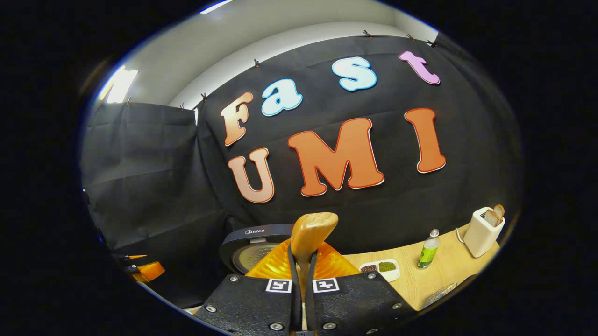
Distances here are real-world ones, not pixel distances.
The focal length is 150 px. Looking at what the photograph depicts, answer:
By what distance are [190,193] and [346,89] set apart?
1.098 m

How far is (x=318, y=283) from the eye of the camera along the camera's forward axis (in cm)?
6.2

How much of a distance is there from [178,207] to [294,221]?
70.3cm

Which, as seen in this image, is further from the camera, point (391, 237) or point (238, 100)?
point (238, 100)

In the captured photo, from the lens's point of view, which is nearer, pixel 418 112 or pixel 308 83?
pixel 418 112

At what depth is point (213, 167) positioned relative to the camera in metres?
0.931

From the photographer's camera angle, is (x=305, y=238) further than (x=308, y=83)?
No

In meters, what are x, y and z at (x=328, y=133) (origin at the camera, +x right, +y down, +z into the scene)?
(0.117, -0.179, 0.583)

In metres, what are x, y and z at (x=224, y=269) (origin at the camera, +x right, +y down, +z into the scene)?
(-0.531, 0.775, 0.719)

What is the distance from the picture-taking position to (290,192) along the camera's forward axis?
2.282 ft

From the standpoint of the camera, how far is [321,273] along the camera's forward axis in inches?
3.05

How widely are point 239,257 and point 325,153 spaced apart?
511 millimetres

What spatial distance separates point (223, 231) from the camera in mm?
870

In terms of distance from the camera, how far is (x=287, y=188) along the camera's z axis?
0.697 m

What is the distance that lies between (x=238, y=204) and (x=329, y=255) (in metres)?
1.003

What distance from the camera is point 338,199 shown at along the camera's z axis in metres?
0.613

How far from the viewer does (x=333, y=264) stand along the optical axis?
8.8cm

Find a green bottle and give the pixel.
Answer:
[427, 254]
